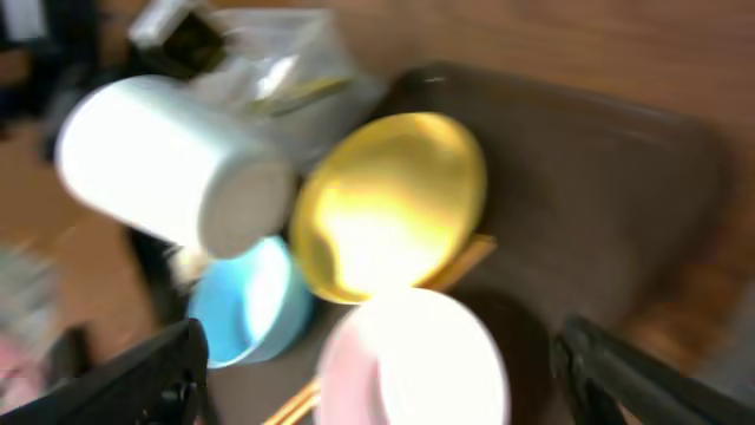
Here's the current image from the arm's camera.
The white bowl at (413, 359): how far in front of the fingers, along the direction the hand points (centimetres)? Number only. 12.6
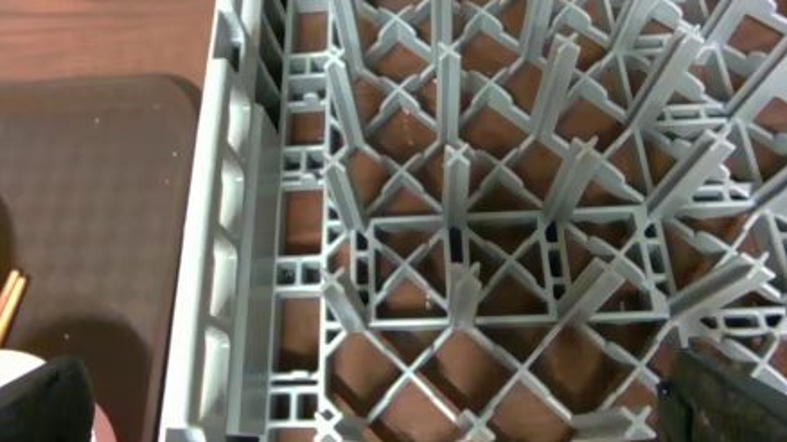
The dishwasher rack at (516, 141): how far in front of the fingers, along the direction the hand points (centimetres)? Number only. 24.8
